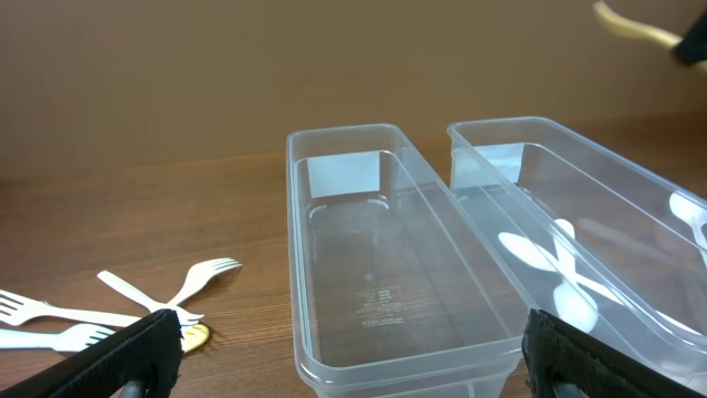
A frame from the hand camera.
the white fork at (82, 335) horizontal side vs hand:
Left
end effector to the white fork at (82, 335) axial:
14.0 centimetres
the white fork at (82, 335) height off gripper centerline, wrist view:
Down by 15.4 centimetres
